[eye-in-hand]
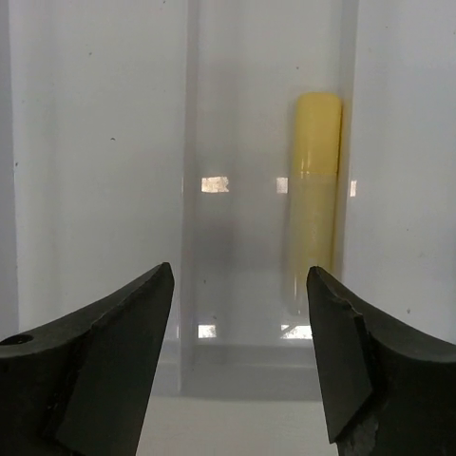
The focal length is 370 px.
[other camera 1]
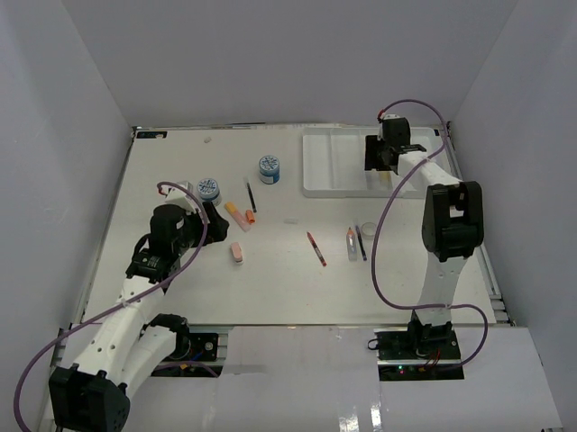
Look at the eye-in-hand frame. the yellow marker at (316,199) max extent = 123 mm.
